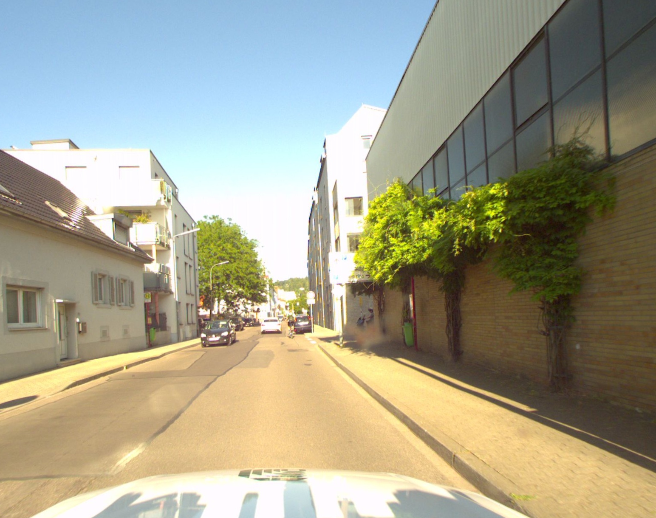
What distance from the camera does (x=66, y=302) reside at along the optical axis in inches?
513

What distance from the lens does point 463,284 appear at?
1031 centimetres

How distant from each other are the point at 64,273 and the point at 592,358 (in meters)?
14.6

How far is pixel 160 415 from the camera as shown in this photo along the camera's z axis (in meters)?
6.30

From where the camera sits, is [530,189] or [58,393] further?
[58,393]

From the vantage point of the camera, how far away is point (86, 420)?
242 inches

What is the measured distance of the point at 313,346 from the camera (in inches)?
758

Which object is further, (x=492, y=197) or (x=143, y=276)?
(x=143, y=276)

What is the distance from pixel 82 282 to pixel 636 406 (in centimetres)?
1575

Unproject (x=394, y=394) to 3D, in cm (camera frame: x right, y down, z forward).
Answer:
(111, 234, 719)

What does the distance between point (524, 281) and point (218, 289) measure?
210ft

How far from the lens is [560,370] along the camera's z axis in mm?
6677

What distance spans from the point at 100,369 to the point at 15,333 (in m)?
2.93

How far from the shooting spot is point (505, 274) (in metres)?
7.05

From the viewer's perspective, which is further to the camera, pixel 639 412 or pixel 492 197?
pixel 492 197

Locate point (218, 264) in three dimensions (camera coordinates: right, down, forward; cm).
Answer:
(-1541, 79, 5534)

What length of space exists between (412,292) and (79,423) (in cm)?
1003

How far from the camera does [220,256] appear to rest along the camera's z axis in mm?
54727

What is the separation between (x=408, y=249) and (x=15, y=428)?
822 centimetres

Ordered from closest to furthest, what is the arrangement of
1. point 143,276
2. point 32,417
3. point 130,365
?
point 32,417 → point 130,365 → point 143,276

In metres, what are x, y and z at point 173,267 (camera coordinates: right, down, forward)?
(-10.39, 0.54, 26.42)

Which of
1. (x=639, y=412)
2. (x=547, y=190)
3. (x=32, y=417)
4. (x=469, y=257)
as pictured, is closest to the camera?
(x=639, y=412)

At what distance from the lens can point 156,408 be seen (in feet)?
22.4
